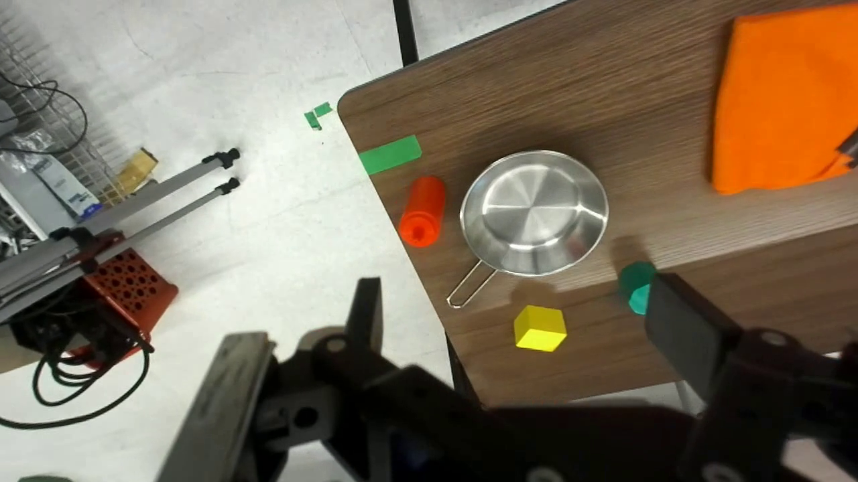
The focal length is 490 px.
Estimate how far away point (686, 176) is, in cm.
45.7
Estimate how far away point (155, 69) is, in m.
1.18
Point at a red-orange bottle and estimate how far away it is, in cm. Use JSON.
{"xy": [423, 209], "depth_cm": 41.0}
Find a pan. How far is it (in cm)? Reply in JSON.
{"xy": [533, 213], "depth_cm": 49.0}
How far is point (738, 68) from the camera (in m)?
0.39
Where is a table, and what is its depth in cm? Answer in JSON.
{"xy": [643, 88], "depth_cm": 42.0}
